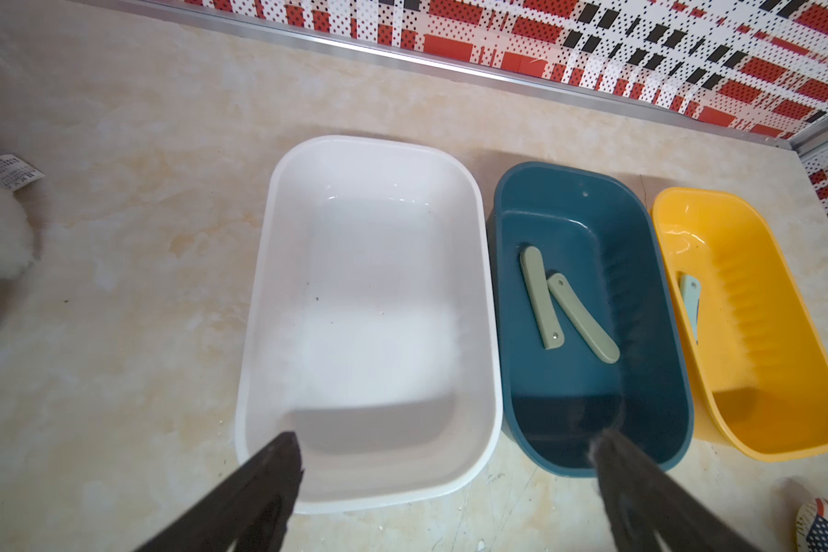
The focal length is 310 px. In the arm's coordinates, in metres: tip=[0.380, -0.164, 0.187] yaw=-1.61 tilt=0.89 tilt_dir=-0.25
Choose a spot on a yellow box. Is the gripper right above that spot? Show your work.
Yellow box: at (765, 386)
Spot straight below the gripper: (393, 424)
Gap right in the picture ≈ 0.406 m
Gap up in the picture ≈ 0.031 m
Picture right, in the arm's axes = (cos(yaw), sin(yaw)) = (cos(-1.61), sin(-1.61)) = (-0.039, -0.999)
Picture up, in the arm's axes = (-sin(yaw), cos(yaw)) = (0.999, -0.039)
Move = gap right * picture right + gap up * picture up = 0.406 * (-0.039, -0.999) + 0.031 * (0.999, -0.039) = (0.015, -0.407) m
New position = tip + move = (0.380, -0.164) + (0.015, -0.407) = (0.395, -0.571) m
Length of the move = sqrt(0.015^2 + (-0.407)^2) = 0.407 m
Lined up (within 0.02 m)? 0.407 >= 0.02, so no
